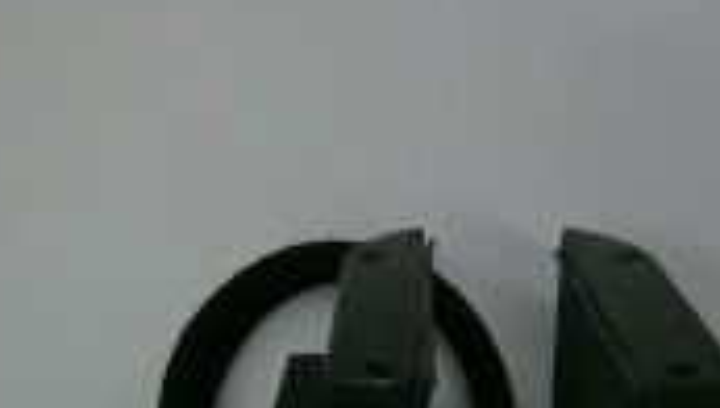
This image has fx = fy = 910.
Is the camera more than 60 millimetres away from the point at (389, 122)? Yes
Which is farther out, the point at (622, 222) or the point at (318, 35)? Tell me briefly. Farther: the point at (318, 35)
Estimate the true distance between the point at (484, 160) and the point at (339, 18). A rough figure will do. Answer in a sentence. I'd say 36 millimetres.
